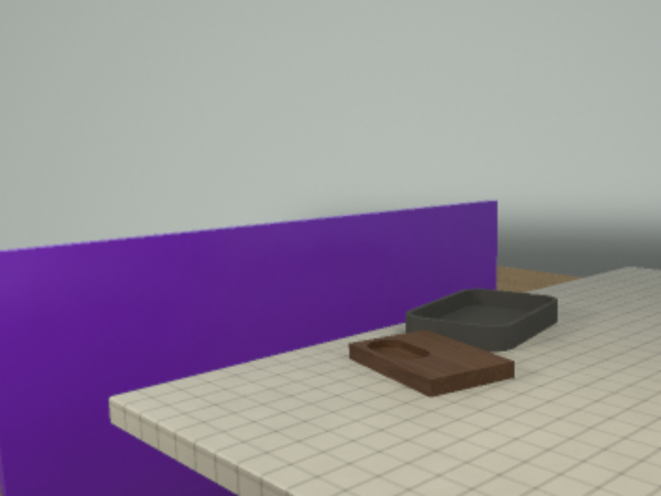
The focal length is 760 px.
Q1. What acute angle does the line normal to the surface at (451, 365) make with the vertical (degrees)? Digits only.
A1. 2

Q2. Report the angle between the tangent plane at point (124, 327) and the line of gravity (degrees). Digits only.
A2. 0

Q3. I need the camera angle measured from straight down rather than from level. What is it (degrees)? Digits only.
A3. 82

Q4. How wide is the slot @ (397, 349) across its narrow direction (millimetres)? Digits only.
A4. 50

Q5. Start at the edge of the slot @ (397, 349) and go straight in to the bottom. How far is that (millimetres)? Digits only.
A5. 9

